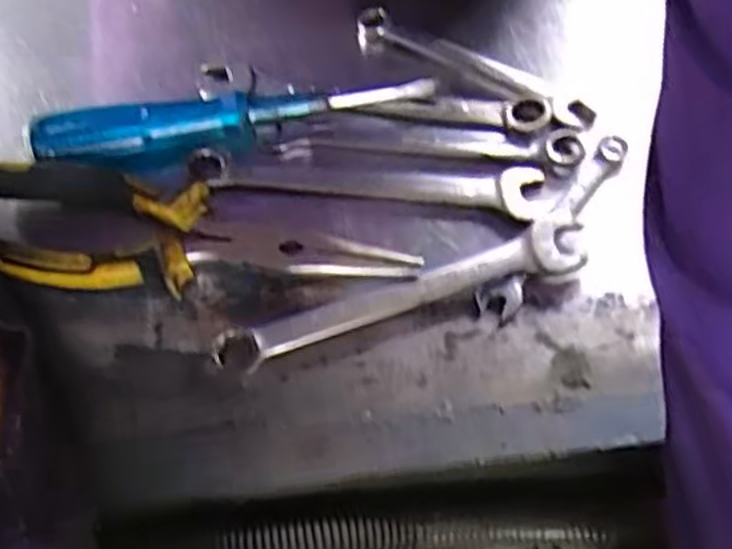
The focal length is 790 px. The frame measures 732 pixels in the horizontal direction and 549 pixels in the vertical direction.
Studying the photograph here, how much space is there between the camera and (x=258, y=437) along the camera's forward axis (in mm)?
325

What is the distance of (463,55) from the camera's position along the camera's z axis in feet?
1.329

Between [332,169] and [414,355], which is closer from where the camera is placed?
[414,355]

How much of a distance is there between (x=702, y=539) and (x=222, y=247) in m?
0.213

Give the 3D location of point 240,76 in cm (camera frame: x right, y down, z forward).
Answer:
(-6.4, -10.0, 39.7)

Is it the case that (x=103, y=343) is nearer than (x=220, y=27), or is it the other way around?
(x=103, y=343)

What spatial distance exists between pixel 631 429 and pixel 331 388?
4.83 inches

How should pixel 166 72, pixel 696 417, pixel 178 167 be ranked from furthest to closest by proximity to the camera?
pixel 166 72 > pixel 178 167 > pixel 696 417

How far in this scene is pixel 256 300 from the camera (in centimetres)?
35.1

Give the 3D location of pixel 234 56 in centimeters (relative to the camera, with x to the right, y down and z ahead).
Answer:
(-6.9, -11.4, 40.8)

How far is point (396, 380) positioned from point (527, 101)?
156 millimetres

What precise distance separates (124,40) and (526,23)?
0.215 meters

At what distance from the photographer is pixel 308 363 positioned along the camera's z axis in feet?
1.110

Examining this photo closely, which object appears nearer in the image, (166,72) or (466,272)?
(466,272)

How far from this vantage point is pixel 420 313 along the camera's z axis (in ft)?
1.149

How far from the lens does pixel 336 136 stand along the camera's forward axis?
1.270ft

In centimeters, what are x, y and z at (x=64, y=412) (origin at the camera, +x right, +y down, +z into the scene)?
(-12.3, 5.7, 31.7)

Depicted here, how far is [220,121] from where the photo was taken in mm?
367

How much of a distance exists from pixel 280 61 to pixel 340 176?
76 mm

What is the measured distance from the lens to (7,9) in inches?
16.64

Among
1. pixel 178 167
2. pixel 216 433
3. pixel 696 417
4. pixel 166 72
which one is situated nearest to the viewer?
pixel 696 417

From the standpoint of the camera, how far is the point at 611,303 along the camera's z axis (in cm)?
34.9

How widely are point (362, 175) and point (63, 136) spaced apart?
5.54 inches
